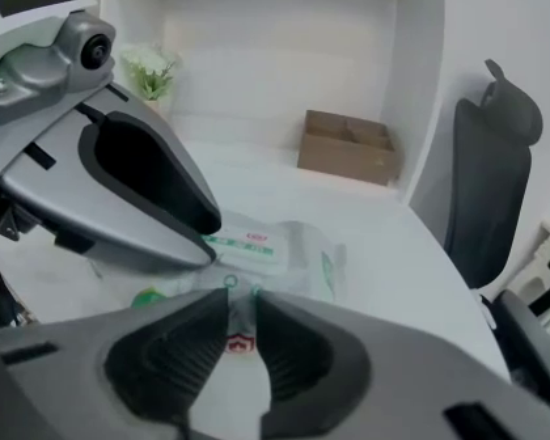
### How far does the camera sit from the pack at (288, 245) (centimeters)?
about 14.7 centimetres

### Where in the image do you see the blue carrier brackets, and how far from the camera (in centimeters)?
blue carrier brackets not found

